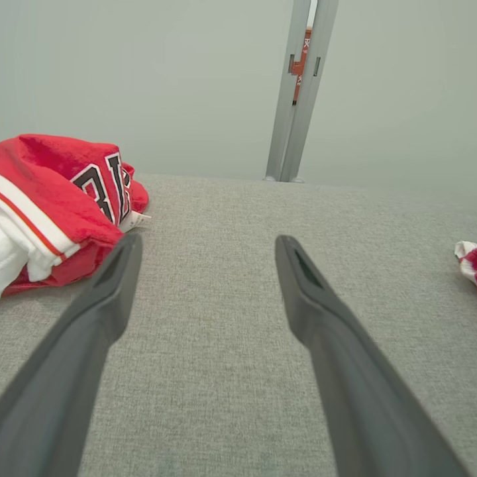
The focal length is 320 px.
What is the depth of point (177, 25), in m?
0.603
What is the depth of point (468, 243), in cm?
29.9
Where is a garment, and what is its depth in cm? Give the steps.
Position in the image: (49, 197)
Endpoints: (17, 137), (55, 285)
Span in pixels = √((55 − 17)² + (285 − 137)²) = 153 px
Physical span ≈ 10.9 cm
Depth = focal length × physical span ÷ span in pixels = 320 × 10.9 ÷ 153 = 22.8 cm
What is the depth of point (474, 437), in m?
0.173
